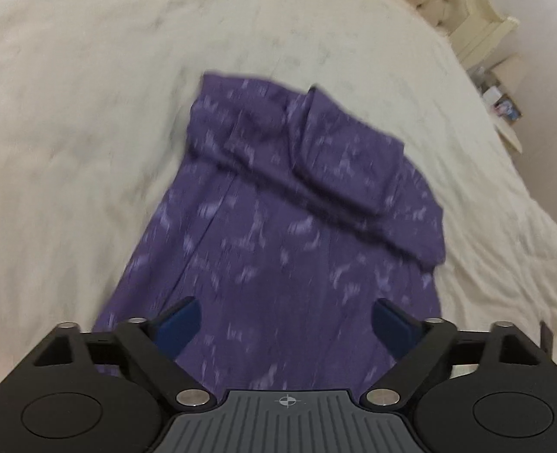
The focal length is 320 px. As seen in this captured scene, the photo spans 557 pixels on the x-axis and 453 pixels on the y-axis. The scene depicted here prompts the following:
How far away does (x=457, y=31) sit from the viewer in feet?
4.312

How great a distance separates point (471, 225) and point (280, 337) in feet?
1.657

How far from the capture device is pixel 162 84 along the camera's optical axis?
0.394 m

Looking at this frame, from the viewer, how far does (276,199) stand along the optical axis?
38.2 cm

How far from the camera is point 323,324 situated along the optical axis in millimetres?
329

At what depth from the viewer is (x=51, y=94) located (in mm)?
289

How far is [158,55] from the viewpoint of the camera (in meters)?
0.409

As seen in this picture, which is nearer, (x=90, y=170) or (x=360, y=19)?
(x=90, y=170)

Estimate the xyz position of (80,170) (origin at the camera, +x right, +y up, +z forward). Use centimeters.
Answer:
(-20.3, 5.7, 28.0)

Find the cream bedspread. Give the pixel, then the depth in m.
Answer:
(74, 113), 0.300 m

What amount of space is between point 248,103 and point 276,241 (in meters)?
0.208

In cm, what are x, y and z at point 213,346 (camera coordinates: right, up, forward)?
(-5.7, -10.5, 26.4)

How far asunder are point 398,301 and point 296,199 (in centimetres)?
18.9

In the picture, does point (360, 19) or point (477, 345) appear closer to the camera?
point (477, 345)

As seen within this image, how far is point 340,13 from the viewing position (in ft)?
2.856

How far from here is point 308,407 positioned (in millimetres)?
61

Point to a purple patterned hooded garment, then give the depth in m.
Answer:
[282,217], 0.372 m

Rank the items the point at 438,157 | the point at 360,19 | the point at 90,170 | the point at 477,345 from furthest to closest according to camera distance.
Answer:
1. the point at 360,19
2. the point at 438,157
3. the point at 90,170
4. the point at 477,345

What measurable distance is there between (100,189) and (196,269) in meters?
0.129
